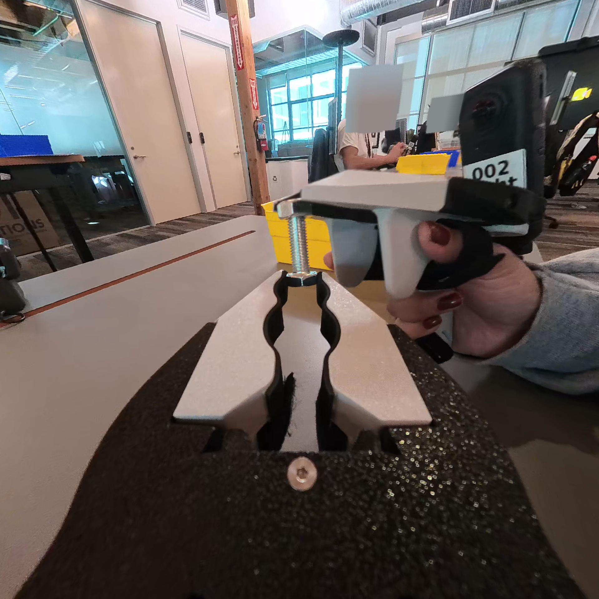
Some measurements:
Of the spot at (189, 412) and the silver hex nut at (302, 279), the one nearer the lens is the spot at (189, 412).
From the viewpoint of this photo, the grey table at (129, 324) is 31 cm away.
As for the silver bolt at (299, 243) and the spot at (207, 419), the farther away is the silver bolt at (299, 243).
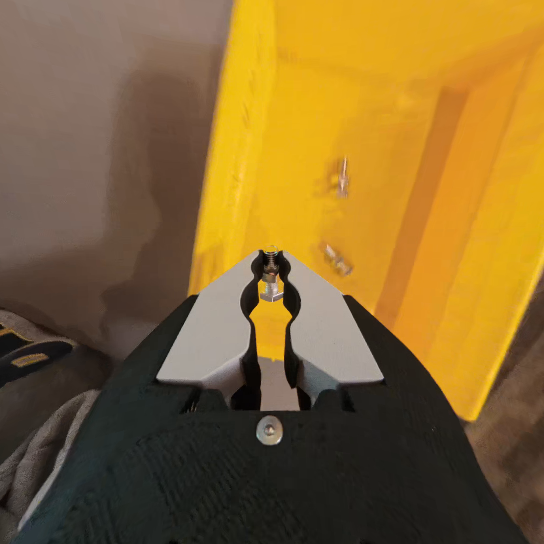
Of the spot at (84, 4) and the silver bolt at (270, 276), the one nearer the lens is the silver bolt at (270, 276).
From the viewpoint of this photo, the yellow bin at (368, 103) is 22 cm away.
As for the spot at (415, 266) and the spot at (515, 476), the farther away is the spot at (515, 476).
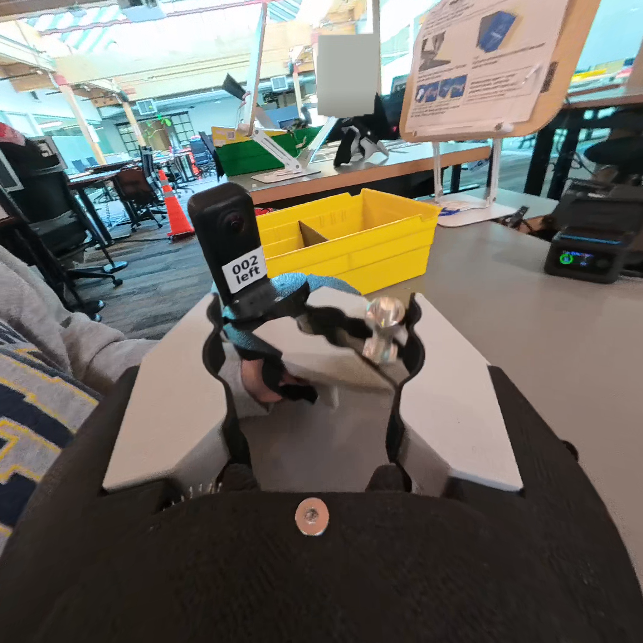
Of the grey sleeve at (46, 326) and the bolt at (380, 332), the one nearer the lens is the bolt.
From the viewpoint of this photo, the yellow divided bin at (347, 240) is 36 cm away.
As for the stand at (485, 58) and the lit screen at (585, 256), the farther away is the stand.
